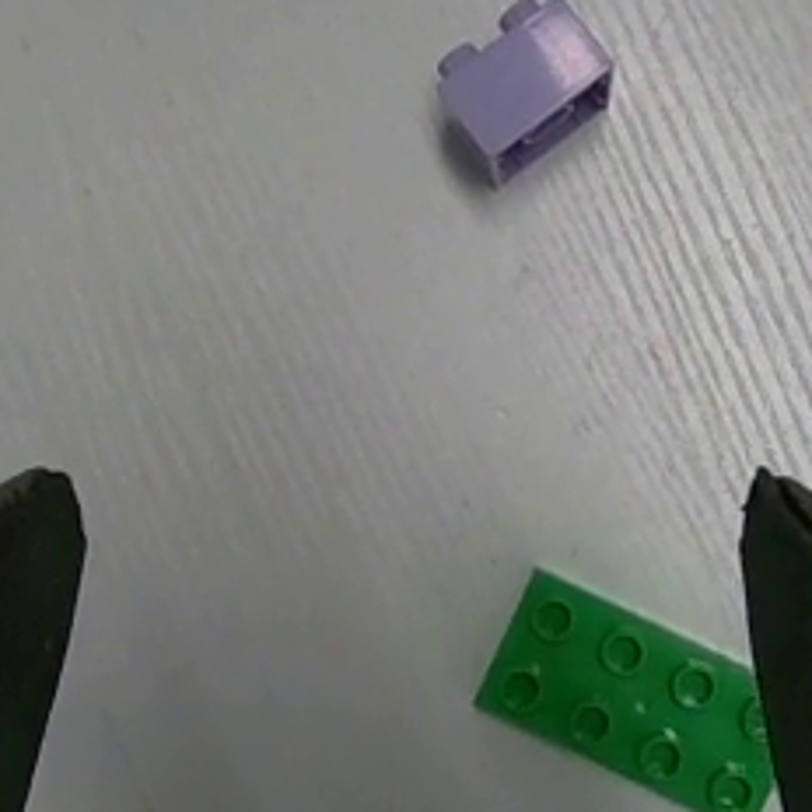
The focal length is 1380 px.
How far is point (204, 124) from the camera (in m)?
0.31
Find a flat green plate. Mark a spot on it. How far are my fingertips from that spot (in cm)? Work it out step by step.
Where the fingertips would meet: at (408, 509), depth ≈ 14.9 cm
Flat green plate: at (631, 698), depth ≈ 28.6 cm
Forward = object depth - fingertip depth = 28.6 - 14.9 = 13.7 cm
Right of the fingertips ≈ 4.1 cm
Down from the fingertips ≈ 5.5 cm
Total distance = sqrt(forward^2 + right^2 + down^2) = sqrt(13.7^2 + 4.1^2 + 5.5^2) = 15.3 cm
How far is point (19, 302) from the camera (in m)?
0.31
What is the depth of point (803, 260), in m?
0.30
